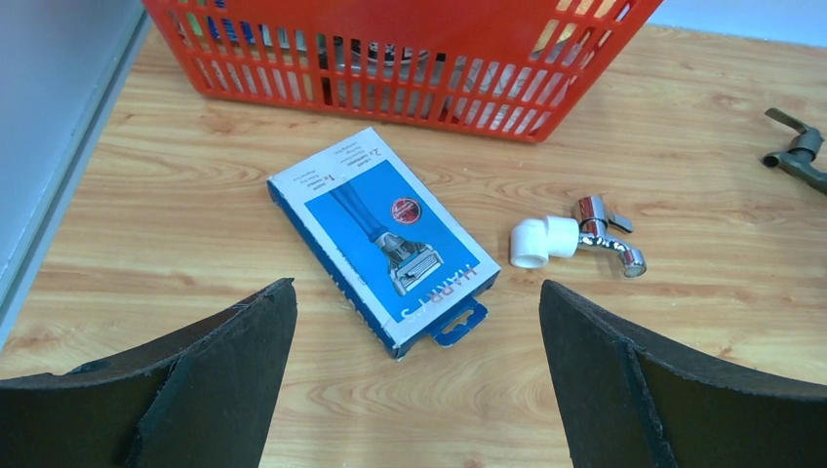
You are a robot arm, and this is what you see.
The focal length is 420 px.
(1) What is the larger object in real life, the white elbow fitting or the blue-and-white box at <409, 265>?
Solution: the blue-and-white box
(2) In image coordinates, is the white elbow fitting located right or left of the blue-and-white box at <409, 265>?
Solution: right
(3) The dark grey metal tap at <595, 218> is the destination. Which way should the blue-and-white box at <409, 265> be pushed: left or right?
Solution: right
